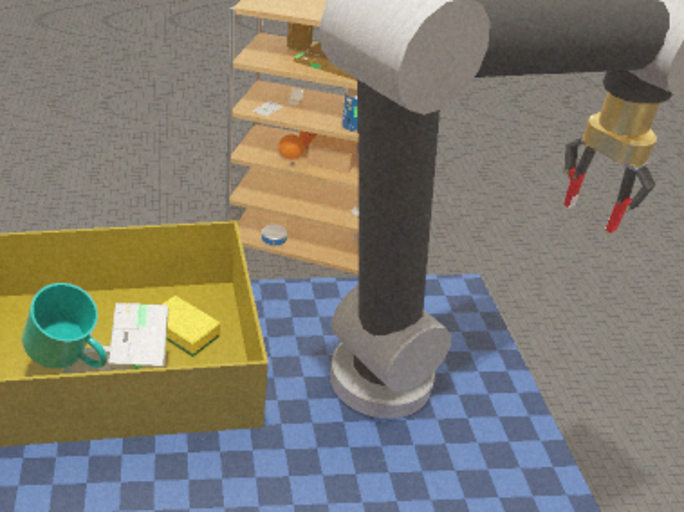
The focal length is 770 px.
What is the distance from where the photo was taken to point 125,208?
267.8 cm

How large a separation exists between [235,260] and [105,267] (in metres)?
0.201

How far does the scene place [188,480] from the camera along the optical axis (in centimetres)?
90.9

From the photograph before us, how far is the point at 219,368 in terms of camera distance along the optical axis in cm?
90.6

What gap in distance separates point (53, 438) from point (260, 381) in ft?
0.903

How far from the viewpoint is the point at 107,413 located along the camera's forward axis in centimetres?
91.1

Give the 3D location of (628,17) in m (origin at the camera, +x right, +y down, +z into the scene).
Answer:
(0.299, -0.254, 0.897)

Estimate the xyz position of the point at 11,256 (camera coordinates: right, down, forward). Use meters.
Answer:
(-0.491, 0.000, 1.082)

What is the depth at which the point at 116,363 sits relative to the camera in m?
0.945

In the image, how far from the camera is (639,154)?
3.502ft

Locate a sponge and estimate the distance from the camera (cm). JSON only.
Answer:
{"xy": [190, 327], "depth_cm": 107.7}

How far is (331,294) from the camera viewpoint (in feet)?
4.009

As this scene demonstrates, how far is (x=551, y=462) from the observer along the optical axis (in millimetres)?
1012
